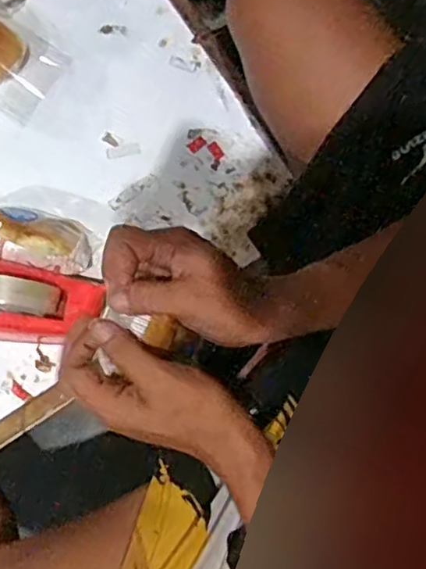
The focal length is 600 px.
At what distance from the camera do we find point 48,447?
0.62m

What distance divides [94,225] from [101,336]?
277 millimetres

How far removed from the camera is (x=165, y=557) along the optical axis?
1.622 ft

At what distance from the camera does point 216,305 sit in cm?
39.8

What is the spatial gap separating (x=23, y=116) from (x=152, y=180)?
0.16 metres

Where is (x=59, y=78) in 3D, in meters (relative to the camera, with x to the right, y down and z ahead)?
(-0.172, -0.230, 0.653)

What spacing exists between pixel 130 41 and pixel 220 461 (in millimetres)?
494

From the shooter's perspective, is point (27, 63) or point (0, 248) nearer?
point (0, 248)

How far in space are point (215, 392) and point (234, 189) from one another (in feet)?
1.09

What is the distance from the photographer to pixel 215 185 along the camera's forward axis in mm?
669

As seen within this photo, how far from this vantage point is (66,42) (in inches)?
26.05

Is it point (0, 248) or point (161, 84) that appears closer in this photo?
point (0, 248)

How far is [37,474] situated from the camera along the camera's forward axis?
24.00 inches

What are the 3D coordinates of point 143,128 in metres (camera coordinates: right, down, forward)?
(-0.079, -0.174, 0.664)

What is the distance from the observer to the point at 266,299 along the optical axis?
41.6 cm

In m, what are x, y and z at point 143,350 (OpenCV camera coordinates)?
(-0.046, 0.043, 0.383)

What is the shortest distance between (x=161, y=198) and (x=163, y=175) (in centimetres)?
2.7

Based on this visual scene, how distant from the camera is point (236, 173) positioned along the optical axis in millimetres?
674

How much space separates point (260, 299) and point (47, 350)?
299 millimetres

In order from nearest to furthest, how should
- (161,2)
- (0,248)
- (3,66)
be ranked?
(0,248)
(3,66)
(161,2)

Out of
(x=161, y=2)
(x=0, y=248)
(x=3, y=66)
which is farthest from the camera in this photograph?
(x=161, y=2)

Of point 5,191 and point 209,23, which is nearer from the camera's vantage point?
point 5,191

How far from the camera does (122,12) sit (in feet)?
2.22
